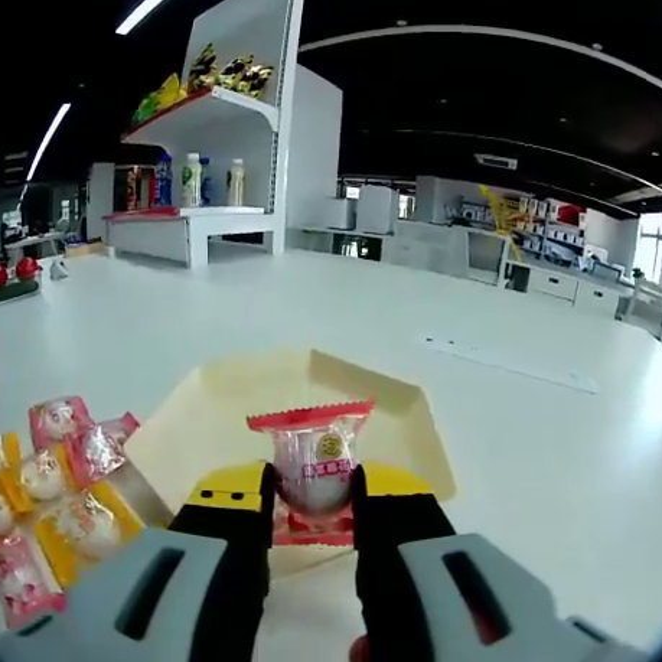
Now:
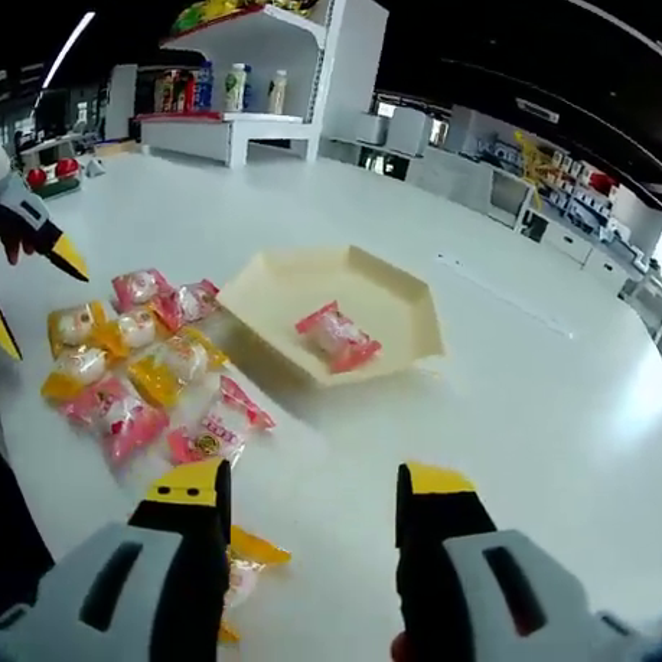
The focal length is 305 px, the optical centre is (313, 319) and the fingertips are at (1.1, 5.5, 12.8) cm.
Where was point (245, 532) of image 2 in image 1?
out of view
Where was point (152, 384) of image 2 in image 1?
[53, 555]
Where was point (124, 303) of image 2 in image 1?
[38, 439]
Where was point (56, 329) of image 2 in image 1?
out of view
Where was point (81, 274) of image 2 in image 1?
out of view
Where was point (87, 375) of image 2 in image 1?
out of view
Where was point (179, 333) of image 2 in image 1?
[84, 492]
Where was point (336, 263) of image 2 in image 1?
[295, 372]
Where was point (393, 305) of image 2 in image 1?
[376, 422]
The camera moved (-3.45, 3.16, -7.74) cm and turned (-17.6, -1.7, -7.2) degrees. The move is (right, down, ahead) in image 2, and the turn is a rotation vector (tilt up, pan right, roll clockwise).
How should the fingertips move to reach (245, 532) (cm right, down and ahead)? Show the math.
Same point in image 1: out of view, so can't triangulate
Depth by eye ≈ 12.8 cm
Right of the camera ≈ -3.6 cm
Down from the camera ≈ 11.2 cm
Offset = (right, down, depth) - fingertips = (-3.6, 11.2, 12.8) - (1.1, 5.5, 12.8) = (-4.7, 5.7, 0.0) cm
Between the fingers? no
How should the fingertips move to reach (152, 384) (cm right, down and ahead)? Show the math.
Same point in image 1: (53, 555)
Lens distortion: too large to triangulate
Depth by eye ≈ 18.9 cm
Right of the camera ≈ -11.3 cm
Down from the camera ≈ 4.6 cm
Offset = (right, down, depth) - fingertips = (-11.3, 4.6, 18.9) - (1.1, 5.5, 12.8) = (-12.4, -0.9, 6.1) cm
Between the fingers? no
